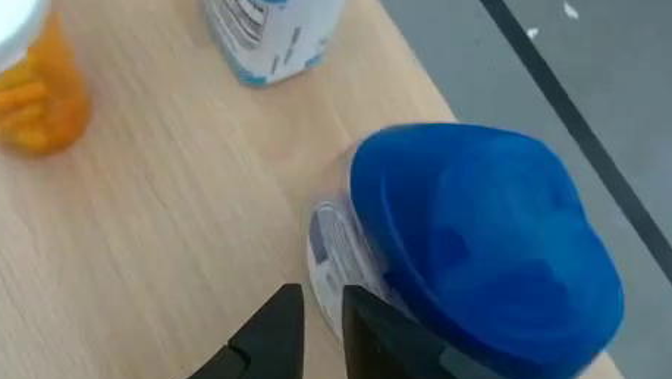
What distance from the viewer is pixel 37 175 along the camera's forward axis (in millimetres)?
154

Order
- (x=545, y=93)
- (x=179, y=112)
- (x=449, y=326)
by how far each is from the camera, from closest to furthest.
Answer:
(x=449, y=326) → (x=179, y=112) → (x=545, y=93)

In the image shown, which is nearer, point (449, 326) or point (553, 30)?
point (449, 326)

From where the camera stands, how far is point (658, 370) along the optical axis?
42.65 inches

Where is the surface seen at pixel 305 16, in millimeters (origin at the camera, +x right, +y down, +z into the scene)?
(-10, -53, 150)

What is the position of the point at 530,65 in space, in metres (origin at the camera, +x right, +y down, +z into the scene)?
(0.461, -0.295, 1.218)

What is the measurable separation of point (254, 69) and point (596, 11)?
1.389 m

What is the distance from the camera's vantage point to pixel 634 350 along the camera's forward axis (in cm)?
108.1

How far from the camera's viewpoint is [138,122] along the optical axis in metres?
0.169

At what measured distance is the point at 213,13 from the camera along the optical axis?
17.3 cm

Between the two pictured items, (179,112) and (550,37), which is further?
(550,37)

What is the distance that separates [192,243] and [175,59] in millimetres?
71

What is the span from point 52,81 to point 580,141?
124.6 centimetres

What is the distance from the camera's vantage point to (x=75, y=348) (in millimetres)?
142

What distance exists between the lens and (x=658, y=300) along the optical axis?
113.8cm

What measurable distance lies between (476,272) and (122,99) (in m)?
0.139

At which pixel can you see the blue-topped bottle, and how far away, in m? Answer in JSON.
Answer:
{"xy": [480, 253], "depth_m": 0.093}

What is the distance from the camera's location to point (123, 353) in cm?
14.6
